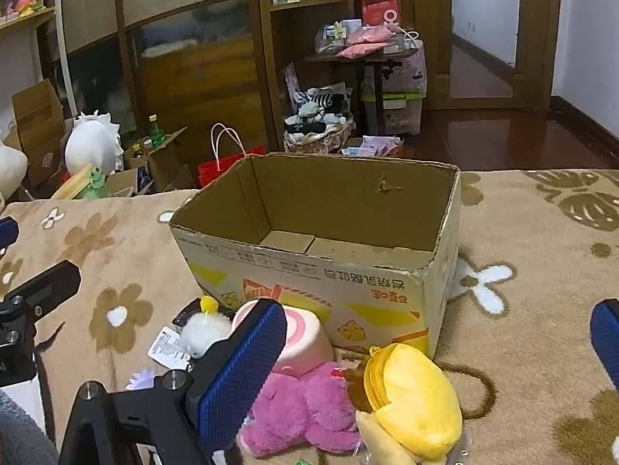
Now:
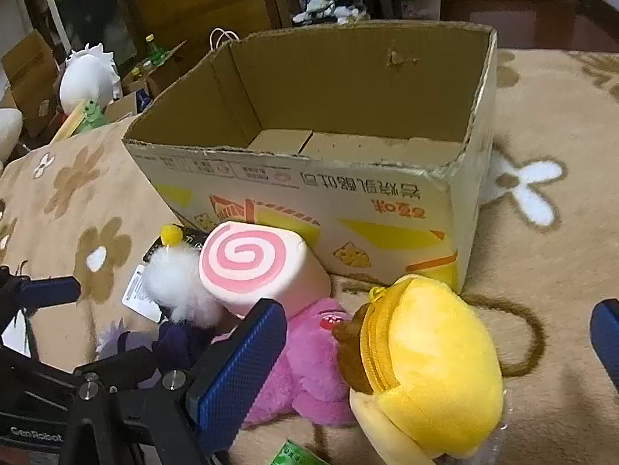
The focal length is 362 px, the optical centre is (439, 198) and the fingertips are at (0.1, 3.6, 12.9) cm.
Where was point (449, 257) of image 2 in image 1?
[423, 332]
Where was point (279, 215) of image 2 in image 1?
[301, 298]
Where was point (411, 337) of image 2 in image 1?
[397, 378]
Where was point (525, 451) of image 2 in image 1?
out of view
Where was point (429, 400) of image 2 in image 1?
[410, 415]
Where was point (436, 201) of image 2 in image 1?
[415, 292]
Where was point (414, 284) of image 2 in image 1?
[399, 347]
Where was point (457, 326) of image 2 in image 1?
[427, 374]
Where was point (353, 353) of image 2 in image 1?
[359, 386]
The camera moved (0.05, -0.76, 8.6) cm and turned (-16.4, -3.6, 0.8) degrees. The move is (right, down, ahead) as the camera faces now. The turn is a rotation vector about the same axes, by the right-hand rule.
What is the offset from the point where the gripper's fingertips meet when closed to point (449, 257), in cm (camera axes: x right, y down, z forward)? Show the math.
In image 1: (423, 332)
Lens distortion: too large to triangulate
Estimated depth: about 18.4 cm
Right of the camera = (x - centre x) * depth / focal length = (449 - 439) * 18.4 / 362 = 0.5 cm
Down from the camera = (y - centre y) * depth / focal length = (257 - 198) * 18.4 / 362 = 3.0 cm
From the fingertips = (right, down, depth) - fingertips = (0.5, 3.0, 18.4) - (0.1, 3.6, 12.9) = (0.4, -0.6, 5.5) cm
Between the fingers? no
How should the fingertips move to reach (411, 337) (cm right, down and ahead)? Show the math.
In image 1: (397, 378)
Lens distortion: too large to triangulate
Estimated depth: about 13.6 cm
Right of the camera: about -1.1 cm
Down from the camera: about 5.5 cm
From the fingertips = (right, down, depth) - fingertips = (-1.1, 5.5, 13.6) - (0.1, 3.6, 12.9) = (-1.2, 1.9, 0.7) cm
Between the fingers? no
